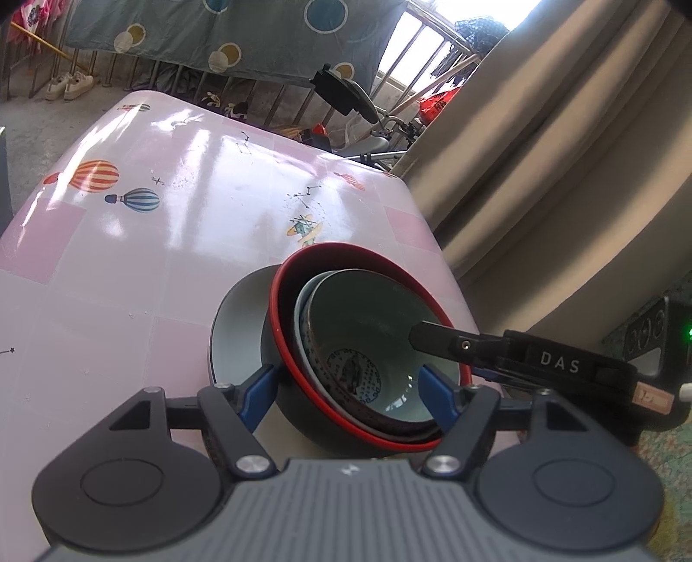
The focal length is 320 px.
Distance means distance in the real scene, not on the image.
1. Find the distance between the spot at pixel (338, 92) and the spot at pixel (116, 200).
around 108.5 cm
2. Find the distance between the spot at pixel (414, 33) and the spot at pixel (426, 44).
around 9.7 cm
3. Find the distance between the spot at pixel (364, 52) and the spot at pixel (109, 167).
around 148.6 cm
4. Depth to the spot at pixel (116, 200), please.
around 26.0 cm
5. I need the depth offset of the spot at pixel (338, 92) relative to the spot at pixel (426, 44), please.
around -21.4 cm
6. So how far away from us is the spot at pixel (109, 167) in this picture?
around 27.5 cm
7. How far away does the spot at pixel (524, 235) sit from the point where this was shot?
around 84.8 cm
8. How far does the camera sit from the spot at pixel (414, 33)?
around 123.2 cm
